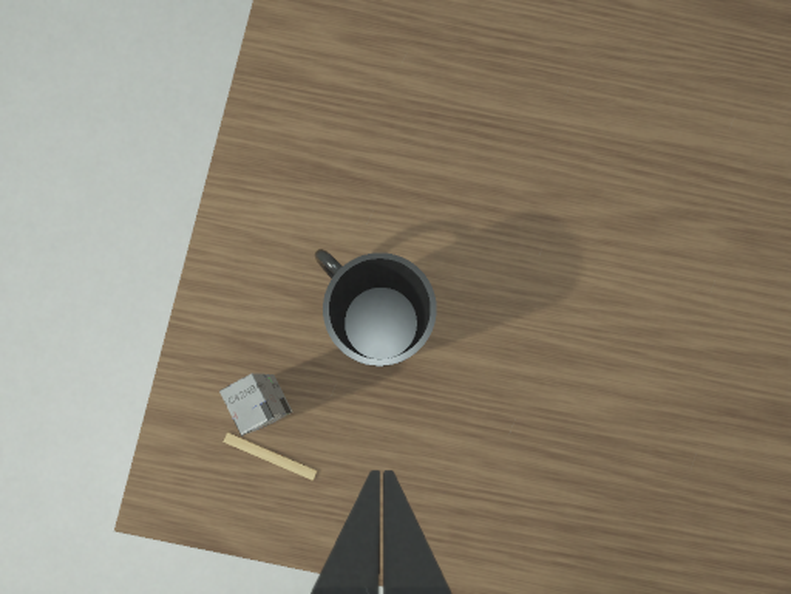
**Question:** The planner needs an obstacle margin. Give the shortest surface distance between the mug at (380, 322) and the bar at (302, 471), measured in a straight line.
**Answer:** 108 mm

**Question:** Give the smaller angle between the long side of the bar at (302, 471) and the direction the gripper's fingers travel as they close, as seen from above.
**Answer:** 22 degrees

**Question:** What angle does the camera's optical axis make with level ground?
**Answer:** 81 degrees

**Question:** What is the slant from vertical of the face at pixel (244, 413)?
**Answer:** 90 degrees

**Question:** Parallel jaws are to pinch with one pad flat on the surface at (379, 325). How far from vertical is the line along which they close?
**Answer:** 0 degrees

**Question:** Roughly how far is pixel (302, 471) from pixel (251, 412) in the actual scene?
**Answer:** 106 mm

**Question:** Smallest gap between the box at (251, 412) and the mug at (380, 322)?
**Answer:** 68 mm

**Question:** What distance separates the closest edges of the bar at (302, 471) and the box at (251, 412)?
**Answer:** 18 mm

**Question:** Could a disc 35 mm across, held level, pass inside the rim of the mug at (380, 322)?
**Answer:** yes

